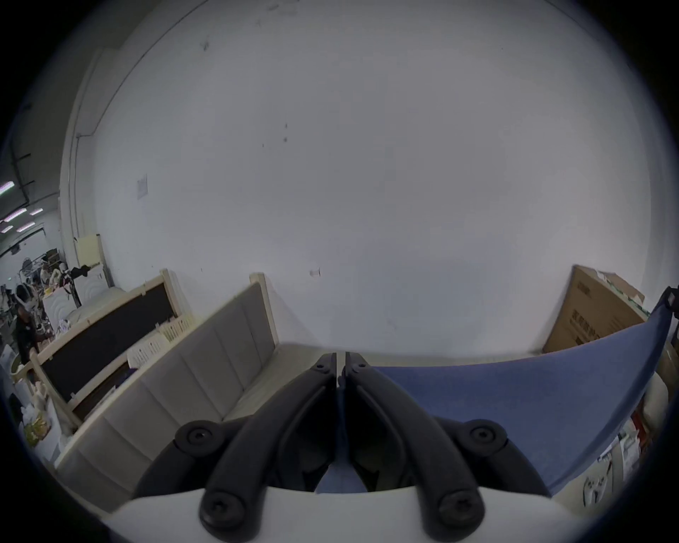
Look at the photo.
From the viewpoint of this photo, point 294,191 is 0.730 m away.
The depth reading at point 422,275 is 0.737 m.
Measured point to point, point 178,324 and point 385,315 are 1.425 m apart.
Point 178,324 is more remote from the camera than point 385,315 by 0.300 m.
